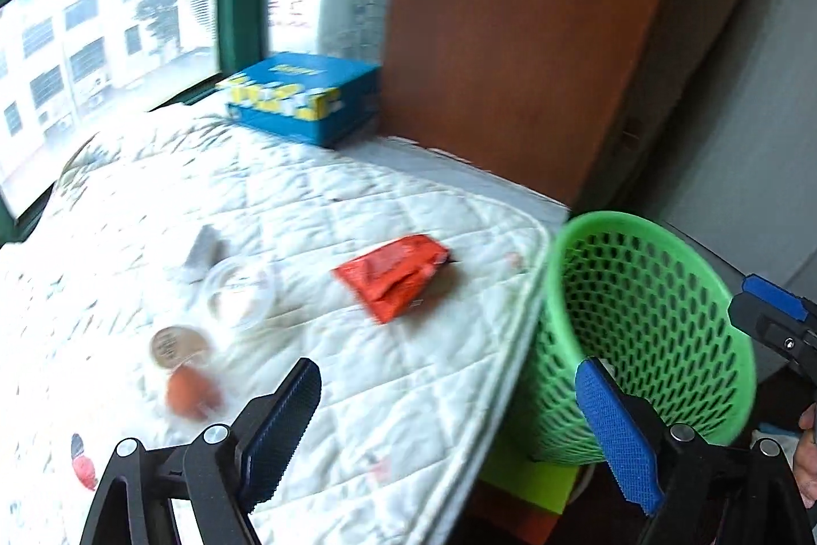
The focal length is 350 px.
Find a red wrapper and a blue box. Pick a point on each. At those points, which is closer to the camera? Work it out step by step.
Red wrapper: pixel (393, 281), depth ≈ 28.7 cm
Blue box: pixel (304, 98), depth ≈ 38.0 cm
Depths: 28.7 < 38.0
Answer: red wrapper
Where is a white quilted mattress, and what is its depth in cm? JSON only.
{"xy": [344, 450], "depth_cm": 21.8}
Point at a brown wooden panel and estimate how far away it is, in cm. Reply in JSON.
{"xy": [521, 38], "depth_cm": 31.9}
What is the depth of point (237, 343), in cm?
25.4
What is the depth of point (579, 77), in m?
0.323
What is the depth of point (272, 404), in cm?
8.1
